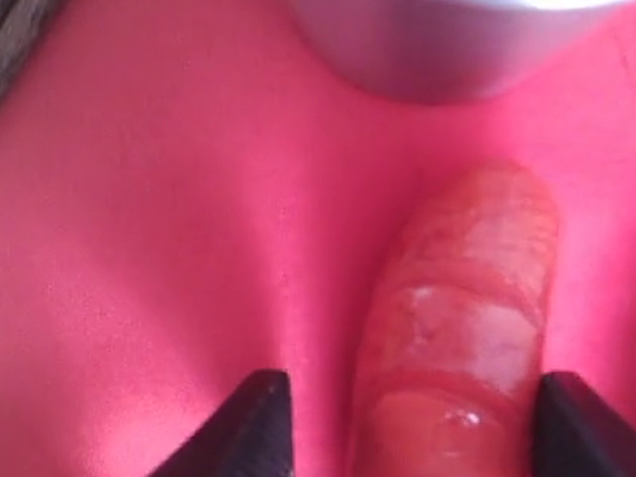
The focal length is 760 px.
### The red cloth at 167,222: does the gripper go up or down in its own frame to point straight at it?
up

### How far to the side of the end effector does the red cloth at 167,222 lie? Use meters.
left: 0.041 meters

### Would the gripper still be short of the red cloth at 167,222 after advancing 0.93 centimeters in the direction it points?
yes

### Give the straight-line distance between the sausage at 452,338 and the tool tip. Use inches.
0.7 inches

